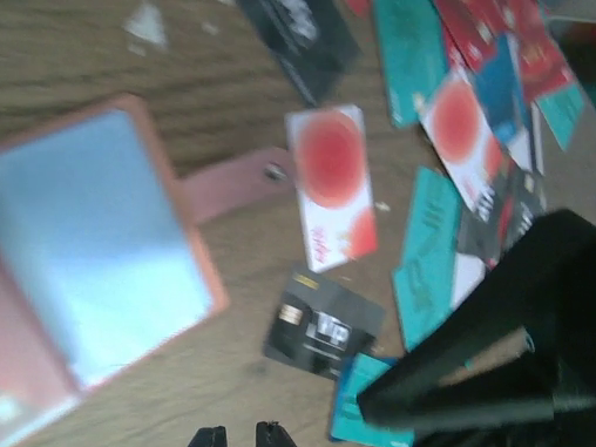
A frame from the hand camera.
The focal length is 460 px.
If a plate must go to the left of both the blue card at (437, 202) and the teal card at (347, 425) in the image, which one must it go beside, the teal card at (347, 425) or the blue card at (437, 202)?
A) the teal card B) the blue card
A
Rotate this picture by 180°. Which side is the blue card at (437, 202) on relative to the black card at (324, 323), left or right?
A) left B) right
A
